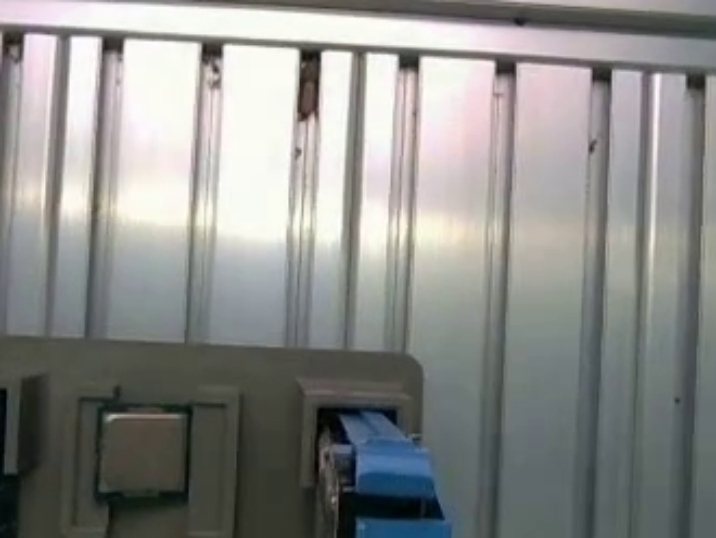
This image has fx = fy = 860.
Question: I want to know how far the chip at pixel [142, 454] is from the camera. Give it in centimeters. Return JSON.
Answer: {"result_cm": 32.0}

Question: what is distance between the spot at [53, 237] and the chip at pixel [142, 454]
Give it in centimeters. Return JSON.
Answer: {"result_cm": 9.5}

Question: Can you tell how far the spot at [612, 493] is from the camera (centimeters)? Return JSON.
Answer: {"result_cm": 34.9}

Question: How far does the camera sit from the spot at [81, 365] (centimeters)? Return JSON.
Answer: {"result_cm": 32.9}

